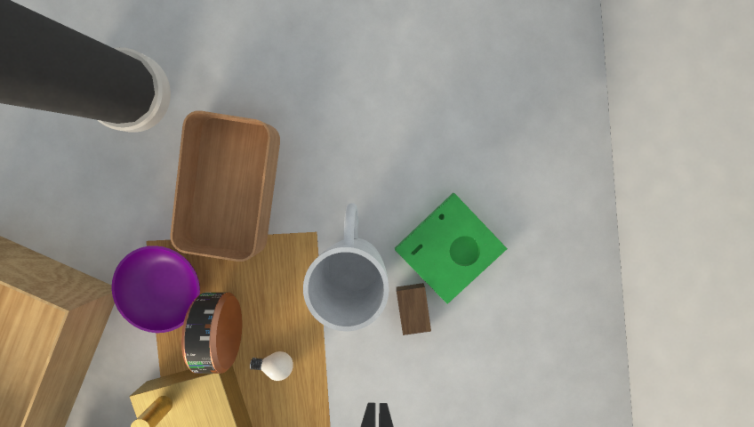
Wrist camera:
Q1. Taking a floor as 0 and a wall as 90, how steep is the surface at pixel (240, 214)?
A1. 0°

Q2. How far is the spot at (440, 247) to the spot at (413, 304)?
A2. 2.8 inches

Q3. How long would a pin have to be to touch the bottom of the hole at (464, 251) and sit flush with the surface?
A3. 0.4 inches

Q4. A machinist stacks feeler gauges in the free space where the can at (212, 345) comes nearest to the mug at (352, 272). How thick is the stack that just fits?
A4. 3.9 inches

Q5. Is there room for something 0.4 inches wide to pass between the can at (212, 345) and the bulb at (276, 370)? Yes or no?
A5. yes

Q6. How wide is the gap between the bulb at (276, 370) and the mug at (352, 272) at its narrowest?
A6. 3.7 inches

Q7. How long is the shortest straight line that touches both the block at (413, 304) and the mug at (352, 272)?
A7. 0.8 inches

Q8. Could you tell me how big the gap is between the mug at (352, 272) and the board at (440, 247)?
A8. 0.7 inches

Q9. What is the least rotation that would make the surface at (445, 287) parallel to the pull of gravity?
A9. 90°

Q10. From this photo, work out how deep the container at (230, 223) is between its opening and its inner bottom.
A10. 1.6 inches

